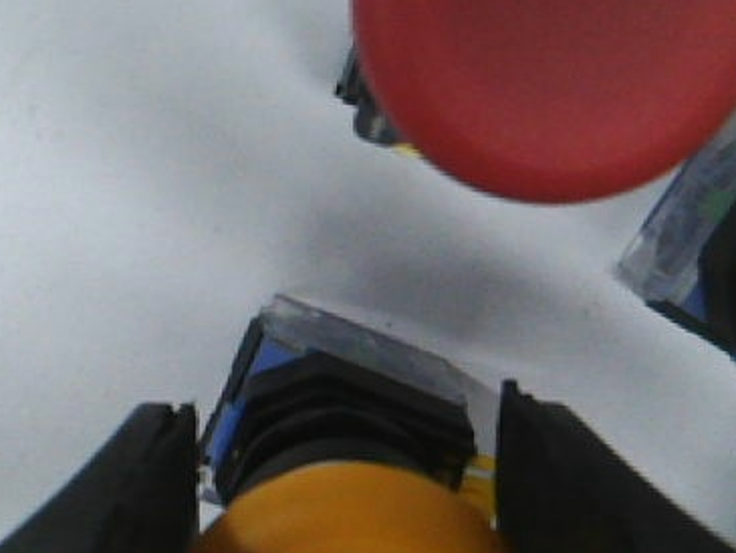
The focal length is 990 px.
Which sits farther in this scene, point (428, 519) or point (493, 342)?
point (493, 342)

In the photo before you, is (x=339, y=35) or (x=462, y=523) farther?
(x=339, y=35)

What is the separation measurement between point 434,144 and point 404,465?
46 mm

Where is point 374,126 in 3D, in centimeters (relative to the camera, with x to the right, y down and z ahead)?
(0.1, -1.9, 12.6)

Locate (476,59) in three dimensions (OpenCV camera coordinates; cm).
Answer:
(1.0, -1.9, 8.8)

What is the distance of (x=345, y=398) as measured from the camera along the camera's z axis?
145 millimetres

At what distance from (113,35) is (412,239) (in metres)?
0.060

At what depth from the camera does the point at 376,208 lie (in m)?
0.168

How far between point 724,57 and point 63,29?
108 millimetres

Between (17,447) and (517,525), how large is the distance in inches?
3.80

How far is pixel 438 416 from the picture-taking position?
5.68 inches

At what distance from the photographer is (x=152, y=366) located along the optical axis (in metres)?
0.172

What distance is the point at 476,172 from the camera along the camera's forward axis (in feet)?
0.302

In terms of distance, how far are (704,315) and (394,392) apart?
4.9 centimetres

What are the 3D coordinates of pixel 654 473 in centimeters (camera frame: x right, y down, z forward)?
(5.2, 3.5, 18.2)

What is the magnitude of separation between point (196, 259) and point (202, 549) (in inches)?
2.94

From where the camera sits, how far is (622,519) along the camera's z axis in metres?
0.093

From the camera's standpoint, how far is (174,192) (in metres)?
0.165

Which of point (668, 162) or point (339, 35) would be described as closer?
point (668, 162)

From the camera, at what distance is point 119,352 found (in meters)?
0.171

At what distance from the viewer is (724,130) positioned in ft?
0.544
